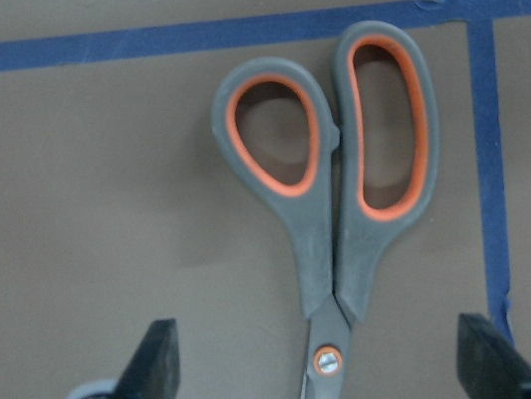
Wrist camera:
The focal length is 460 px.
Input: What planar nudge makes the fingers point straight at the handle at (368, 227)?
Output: 0.019m right and 0.034m up, then it's aligned.
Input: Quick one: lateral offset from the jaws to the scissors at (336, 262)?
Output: It's 0.008m right.
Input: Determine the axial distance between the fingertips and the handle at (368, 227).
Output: Still 0.006m.
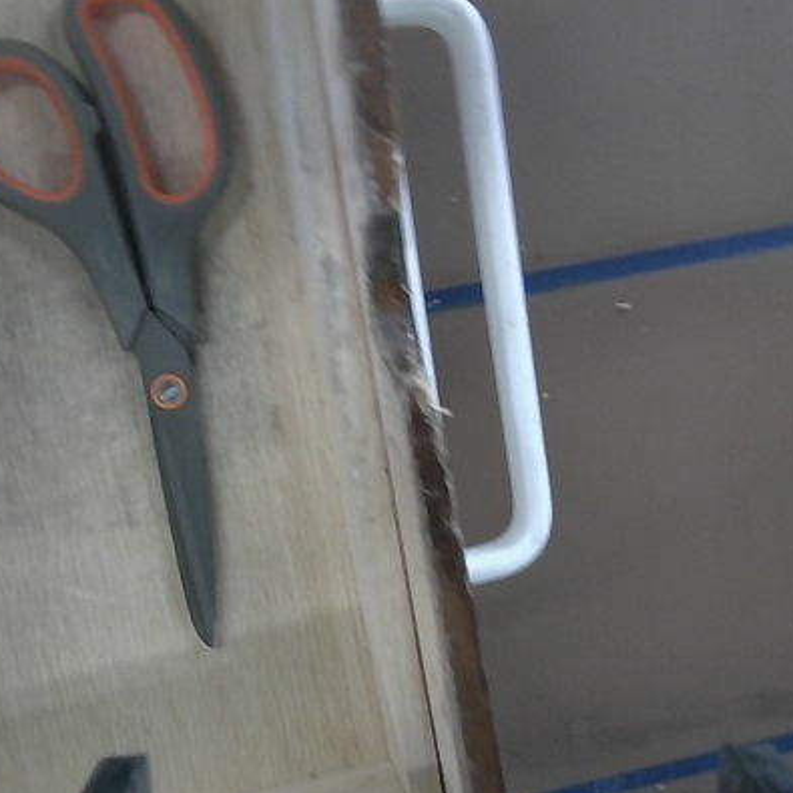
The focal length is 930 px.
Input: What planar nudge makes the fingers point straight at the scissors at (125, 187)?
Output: 0.080m left and 0.117m up, then it's aligned.
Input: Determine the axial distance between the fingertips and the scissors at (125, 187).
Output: Still 0.119m.
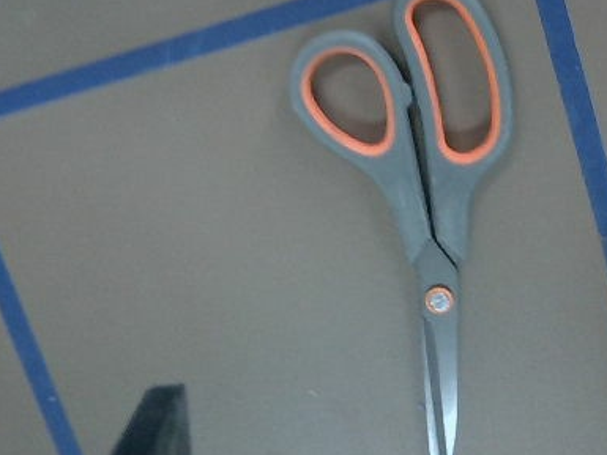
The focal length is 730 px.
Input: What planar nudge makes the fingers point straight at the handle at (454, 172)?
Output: 0.025m right and 0.033m up, then it's aligned.
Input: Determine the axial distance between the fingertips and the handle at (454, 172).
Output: Still 0.111m.
